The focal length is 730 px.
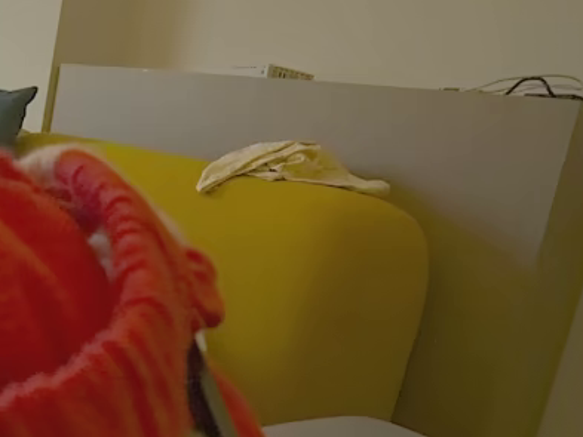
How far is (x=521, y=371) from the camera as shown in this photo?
4.448 feet

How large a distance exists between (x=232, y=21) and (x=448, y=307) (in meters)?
1.042

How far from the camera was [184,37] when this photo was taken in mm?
2089

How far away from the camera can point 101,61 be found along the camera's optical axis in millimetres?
2149

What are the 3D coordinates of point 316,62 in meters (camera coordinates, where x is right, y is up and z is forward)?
(0.054, 0.379, 1.843)

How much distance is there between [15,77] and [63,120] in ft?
1.378

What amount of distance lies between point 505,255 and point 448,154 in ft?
0.625

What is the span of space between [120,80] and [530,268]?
3.311ft

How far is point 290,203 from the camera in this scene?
116.9cm

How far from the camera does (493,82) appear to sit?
1612 mm

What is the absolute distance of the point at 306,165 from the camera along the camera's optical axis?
126.8 cm

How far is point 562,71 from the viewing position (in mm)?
1541

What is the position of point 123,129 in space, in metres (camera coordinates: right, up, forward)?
(-0.406, 0.216, 1.744)

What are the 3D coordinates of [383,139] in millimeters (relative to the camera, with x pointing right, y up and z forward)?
(157, 141, 1390)

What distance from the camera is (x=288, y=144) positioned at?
1295mm

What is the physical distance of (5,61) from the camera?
2.203 meters
